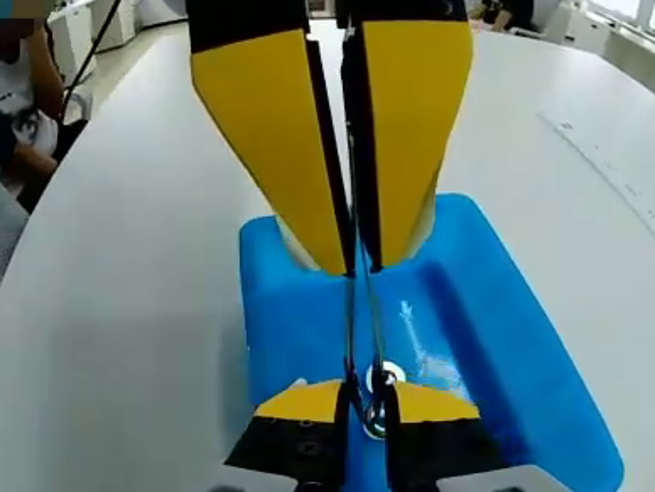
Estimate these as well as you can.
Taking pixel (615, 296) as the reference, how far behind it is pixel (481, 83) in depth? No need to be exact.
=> 239 millimetres
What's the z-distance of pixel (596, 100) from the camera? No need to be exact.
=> 442 millimetres
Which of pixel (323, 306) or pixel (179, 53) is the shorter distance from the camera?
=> Pixel (323, 306)
